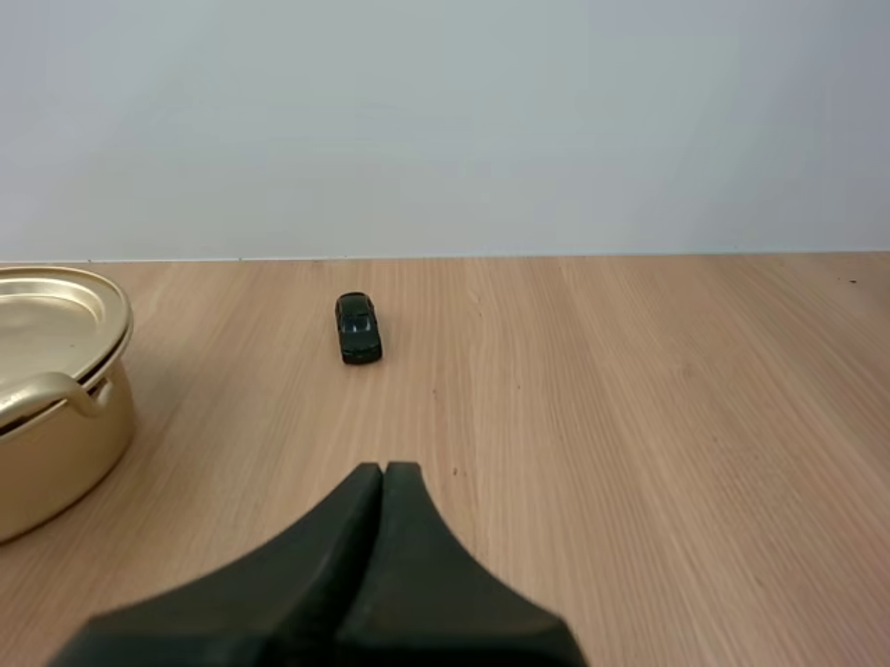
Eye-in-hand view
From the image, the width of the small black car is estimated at 2.6 cm.
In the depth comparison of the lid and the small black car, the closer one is the lid.
